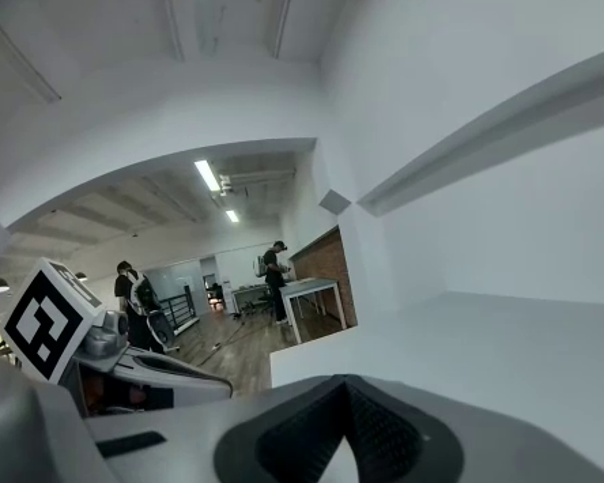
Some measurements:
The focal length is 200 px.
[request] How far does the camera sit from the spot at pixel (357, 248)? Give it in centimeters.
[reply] 176.2cm from the camera.
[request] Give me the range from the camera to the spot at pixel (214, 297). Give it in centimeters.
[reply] I'd estimate 657.1cm.
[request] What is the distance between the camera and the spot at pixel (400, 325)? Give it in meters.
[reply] Roughly 0.739m.
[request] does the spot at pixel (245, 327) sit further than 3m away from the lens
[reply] Yep.
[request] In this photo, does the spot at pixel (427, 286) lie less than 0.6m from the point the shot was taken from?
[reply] Nope.
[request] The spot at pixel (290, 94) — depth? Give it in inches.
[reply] The depth is 74.7in.
